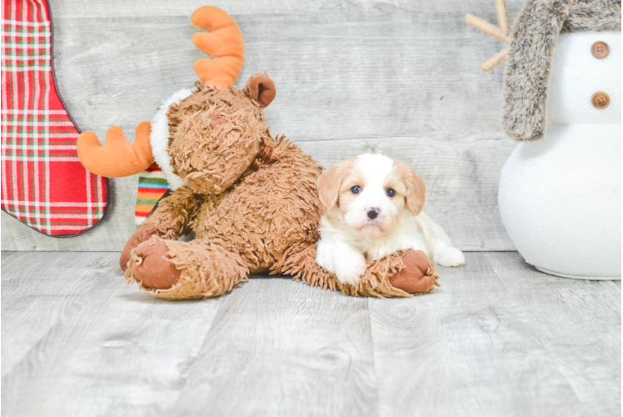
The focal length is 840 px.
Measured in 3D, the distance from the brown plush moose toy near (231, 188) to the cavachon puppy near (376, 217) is 22.2 centimetres.
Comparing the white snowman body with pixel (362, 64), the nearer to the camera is the white snowman body.
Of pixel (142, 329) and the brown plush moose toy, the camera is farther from the brown plush moose toy.
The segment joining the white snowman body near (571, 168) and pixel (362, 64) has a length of 35.6 centimetres.
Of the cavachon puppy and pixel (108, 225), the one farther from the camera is pixel (108, 225).
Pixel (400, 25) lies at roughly 125.7 centimetres from the camera.
